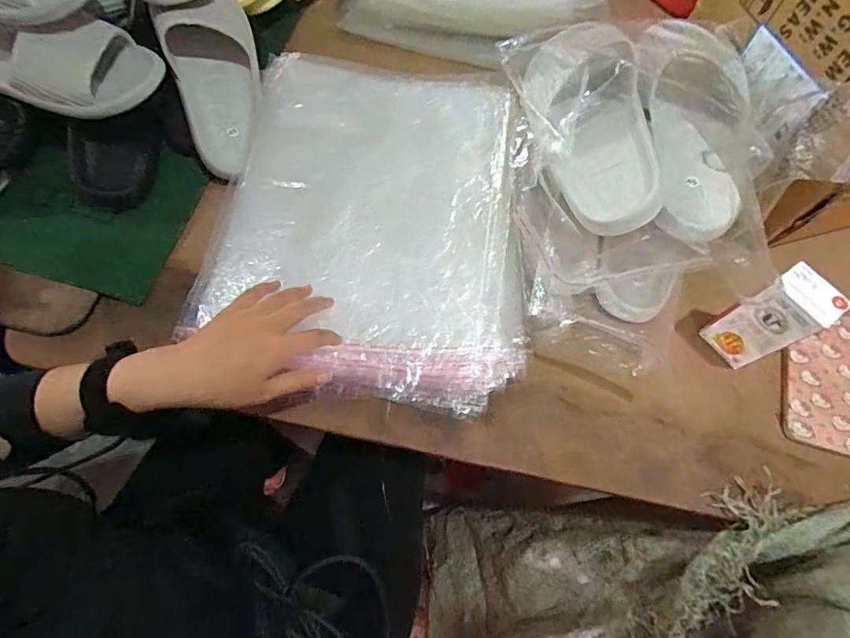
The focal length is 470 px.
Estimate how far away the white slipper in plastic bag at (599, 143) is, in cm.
47.7
